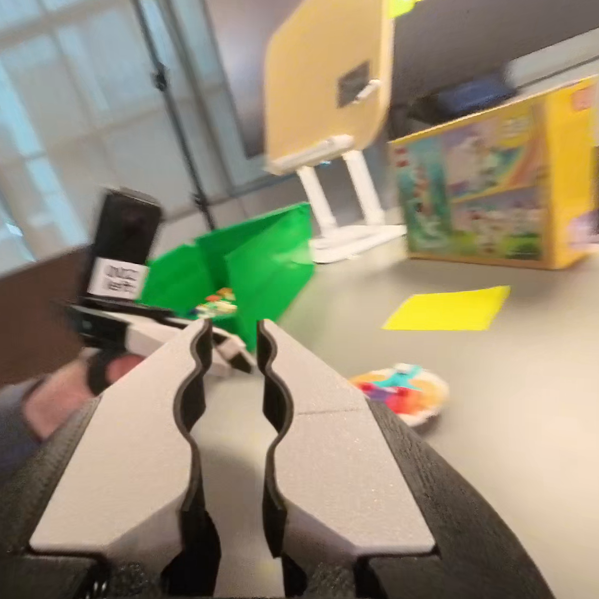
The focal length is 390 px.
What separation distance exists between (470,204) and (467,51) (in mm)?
1579

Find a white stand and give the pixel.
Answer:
(318, 200)

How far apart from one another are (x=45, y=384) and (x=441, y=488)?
288 millimetres

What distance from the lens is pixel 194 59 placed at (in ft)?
9.23

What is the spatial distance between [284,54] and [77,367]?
2.341ft

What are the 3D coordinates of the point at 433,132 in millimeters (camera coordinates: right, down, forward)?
(129, -164, 467)

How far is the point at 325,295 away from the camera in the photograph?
51.9 centimetres

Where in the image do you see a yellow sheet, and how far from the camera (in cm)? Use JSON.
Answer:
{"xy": [447, 307], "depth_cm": 38.4}

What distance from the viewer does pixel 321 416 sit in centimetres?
8.9

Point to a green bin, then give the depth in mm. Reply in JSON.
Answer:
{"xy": [254, 264], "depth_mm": 415}

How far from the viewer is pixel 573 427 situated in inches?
8.36

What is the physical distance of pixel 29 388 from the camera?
26.8 cm

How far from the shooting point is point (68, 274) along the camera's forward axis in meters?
2.57

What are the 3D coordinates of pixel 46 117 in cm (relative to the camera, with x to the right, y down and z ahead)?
(-171.1, -119.1, 259.2)

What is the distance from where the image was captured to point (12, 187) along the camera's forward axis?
2.60 meters

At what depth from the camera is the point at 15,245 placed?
8.736 ft

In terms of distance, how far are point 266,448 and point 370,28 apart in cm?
55.9

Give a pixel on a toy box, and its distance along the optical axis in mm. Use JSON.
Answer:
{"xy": [487, 183], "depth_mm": 428}
